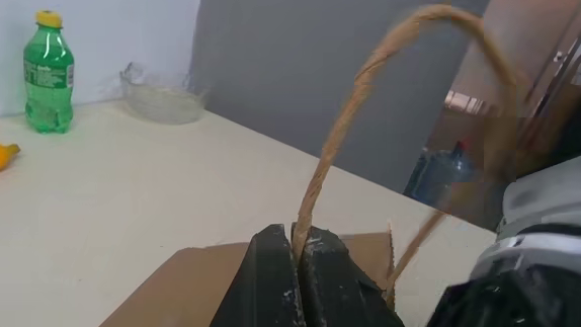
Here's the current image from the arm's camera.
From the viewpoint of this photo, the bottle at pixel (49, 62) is 528 millimeters away.
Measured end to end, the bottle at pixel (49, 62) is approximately 164 millimeters.
